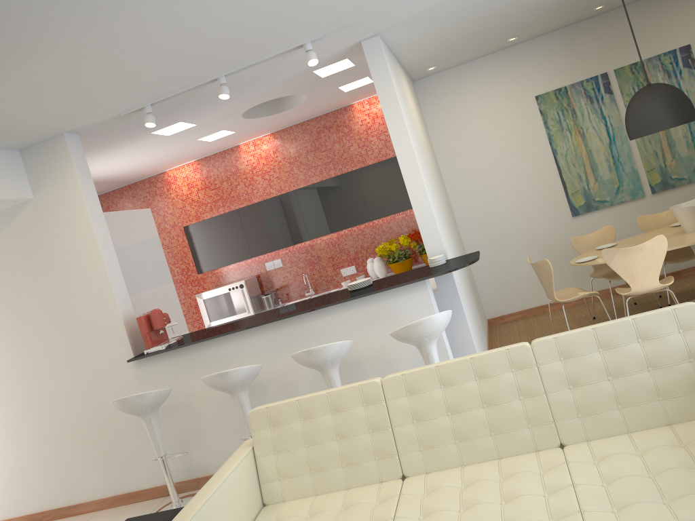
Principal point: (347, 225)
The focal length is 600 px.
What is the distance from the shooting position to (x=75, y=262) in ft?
16.8

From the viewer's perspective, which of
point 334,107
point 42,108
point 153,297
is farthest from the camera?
point 334,107

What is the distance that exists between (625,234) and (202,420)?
5.13 meters

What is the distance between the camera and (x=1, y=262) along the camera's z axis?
17.4 feet

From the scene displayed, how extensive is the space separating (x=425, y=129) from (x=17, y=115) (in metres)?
4.26

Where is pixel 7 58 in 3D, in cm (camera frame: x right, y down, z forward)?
(-190, -93, 335)

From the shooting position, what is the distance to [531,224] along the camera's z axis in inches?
286

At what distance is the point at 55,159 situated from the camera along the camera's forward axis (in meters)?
5.09

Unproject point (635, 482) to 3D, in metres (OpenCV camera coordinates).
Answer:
(1.13, 1.01, 2.36)

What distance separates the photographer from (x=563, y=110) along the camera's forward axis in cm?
707

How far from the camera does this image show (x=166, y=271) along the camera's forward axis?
6252 mm

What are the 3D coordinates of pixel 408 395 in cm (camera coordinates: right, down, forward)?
(32, 88, 309)

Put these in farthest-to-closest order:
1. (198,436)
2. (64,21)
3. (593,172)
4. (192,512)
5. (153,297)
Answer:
1. (593,172)
2. (153,297)
3. (198,436)
4. (64,21)
5. (192,512)

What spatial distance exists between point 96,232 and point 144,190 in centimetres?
342

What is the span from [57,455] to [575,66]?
6.74 metres

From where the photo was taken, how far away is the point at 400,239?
278 inches

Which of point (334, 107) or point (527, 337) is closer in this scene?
point (527, 337)

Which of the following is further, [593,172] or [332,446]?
[593,172]

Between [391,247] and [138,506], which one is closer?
[138,506]

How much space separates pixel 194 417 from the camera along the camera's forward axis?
16.3ft

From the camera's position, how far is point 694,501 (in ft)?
7.02

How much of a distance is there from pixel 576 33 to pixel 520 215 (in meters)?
2.21

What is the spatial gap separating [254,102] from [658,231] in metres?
4.32
